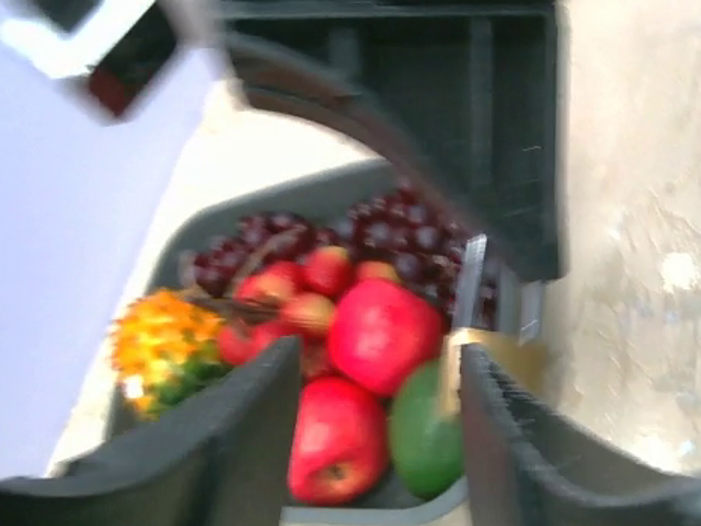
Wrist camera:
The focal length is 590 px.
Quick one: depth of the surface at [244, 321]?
0.410 metres
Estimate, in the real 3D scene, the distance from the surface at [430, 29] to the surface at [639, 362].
0.259 metres
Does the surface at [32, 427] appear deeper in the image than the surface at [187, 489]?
yes
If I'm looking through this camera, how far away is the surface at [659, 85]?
0.404 metres
